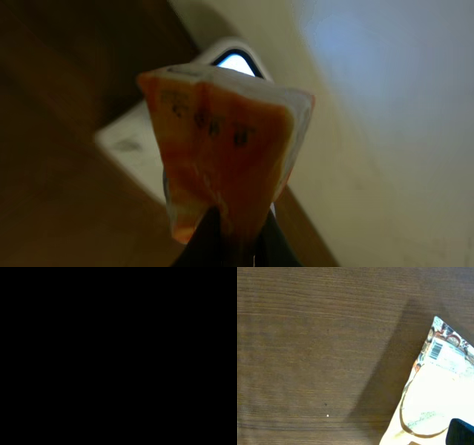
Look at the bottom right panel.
From the end effector fingertips to the barcode label at pixel (435, 350) it is 267 mm.
